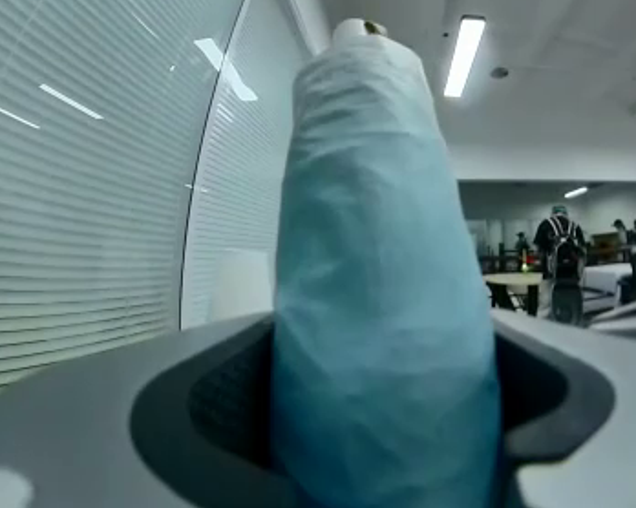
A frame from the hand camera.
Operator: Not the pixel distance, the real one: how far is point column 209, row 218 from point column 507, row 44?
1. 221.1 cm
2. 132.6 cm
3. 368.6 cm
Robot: 3. 368.6 cm
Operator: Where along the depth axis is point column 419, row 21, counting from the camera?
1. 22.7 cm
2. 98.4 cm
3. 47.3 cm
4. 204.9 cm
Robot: 4. 204.9 cm
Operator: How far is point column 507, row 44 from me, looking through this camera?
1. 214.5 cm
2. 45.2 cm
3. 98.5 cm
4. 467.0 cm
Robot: 1. 214.5 cm
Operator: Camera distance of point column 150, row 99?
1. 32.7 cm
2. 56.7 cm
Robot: 2. 56.7 cm
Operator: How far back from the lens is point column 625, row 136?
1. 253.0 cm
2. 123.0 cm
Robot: 1. 253.0 cm
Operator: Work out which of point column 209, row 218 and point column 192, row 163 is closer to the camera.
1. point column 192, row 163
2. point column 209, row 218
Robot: 1. point column 192, row 163
